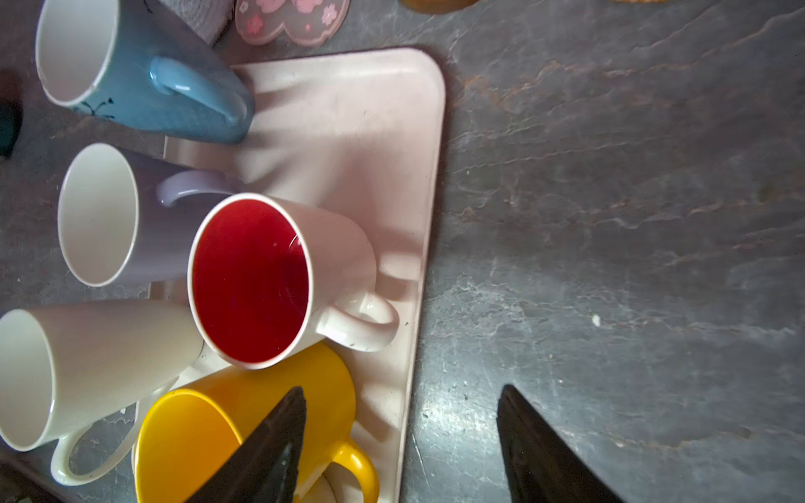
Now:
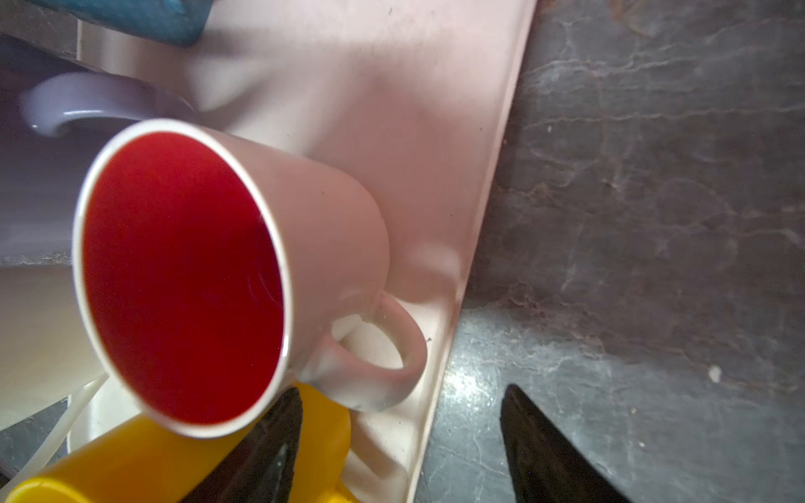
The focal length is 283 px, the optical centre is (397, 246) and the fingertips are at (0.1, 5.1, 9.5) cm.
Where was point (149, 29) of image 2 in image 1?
[215, 138]
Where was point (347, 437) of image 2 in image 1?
[352, 407]
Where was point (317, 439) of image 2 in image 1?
[325, 410]
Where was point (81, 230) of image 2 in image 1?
[193, 257]
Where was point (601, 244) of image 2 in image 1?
[510, 241]
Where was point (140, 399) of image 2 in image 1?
[219, 351]
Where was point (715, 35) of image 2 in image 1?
[552, 110]
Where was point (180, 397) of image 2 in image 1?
[246, 349]
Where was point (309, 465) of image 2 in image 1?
[320, 427]
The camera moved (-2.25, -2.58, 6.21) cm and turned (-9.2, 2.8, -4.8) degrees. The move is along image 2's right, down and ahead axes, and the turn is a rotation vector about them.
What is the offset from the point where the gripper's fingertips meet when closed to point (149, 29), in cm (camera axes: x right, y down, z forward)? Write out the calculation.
Match in image 1: (215, 138)
Lens distortion: small
With the camera's turn undone = (215, 138) rotated by (9.2, -2.8, 4.8) degrees = (191, 59)
Parallax in x = 191 - 149 = 42 px
Pixels from centre = 191 - 397 = -206 px
Depth = (focal length * move right - pixels from centre * move ahead) / parallax = (283 * (-2.25) - (-206) * 6.21) / 42 = (-636.75 - (-1279.26)) / 42 = 642.51 / 42 = 15.3 cm
Right of the camera ≈ -13.5 cm
Down from the camera ≈ -11.0 cm
Offset = (right, down, depth) - fingertips = (-13.5, -11.0, 15.3) - (0.1, 5.1, 9.5) = (-13.6, -16.1, 5.8) cm
Between the fingers? no
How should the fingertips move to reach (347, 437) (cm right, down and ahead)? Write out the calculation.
Match in image 1: (352, 407)
Lens distortion: small
With the camera's turn undone = (352, 407) rotated by (9.2, -2.8, 4.8) degrees = (331, 348)
Parallax in y = 348 - 437 = -89 px
Pixels from centre = 348 - 246 = 102 px
Depth = (focal length * move down - pixels from centre * move ahead) / parallax = (283 * (-2.58) - 102 * 6.21) / (-89) = (-730.14 - 633.42) / (-89) = -1363.56 / (-89) = 15.3 cm
Right of the camera ≈ -2.7 cm
Down from the camera ≈ 9.7 cm
Offset = (right, down, depth) - fingertips = (-2.7, 9.7, 15.3) - (0.1, 5.1, 9.5) = (-2.8, 4.6, 5.8) cm
Between the fingers? no
